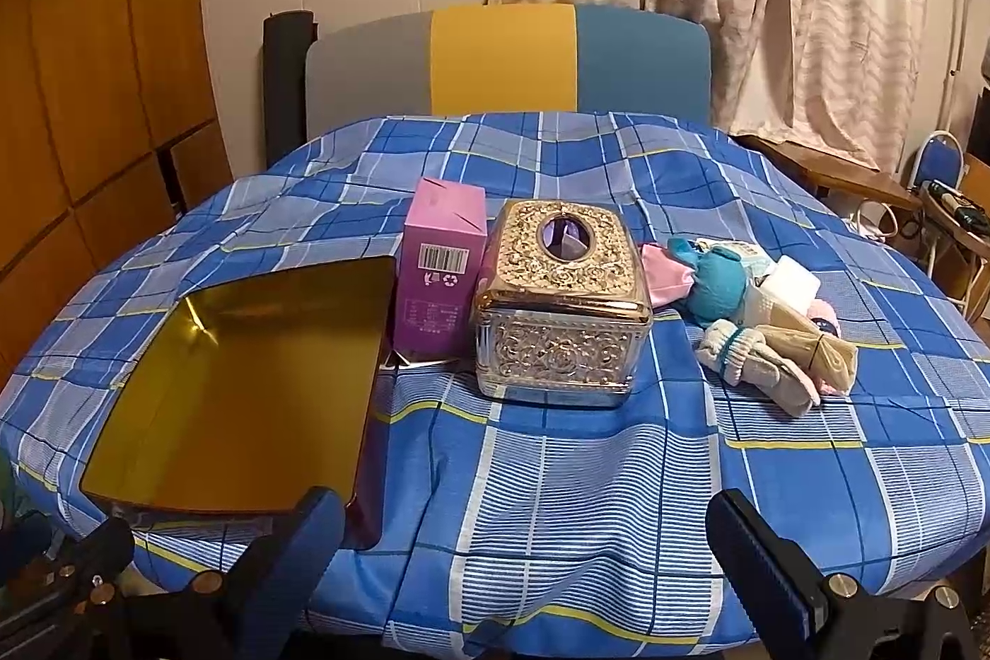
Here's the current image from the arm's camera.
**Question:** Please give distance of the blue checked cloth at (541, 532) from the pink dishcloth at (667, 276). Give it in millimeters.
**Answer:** 282

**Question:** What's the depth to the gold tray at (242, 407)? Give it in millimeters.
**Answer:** 332

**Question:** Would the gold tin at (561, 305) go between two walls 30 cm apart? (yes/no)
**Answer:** Yes.

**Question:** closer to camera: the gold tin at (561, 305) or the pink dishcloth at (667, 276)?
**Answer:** gold tin

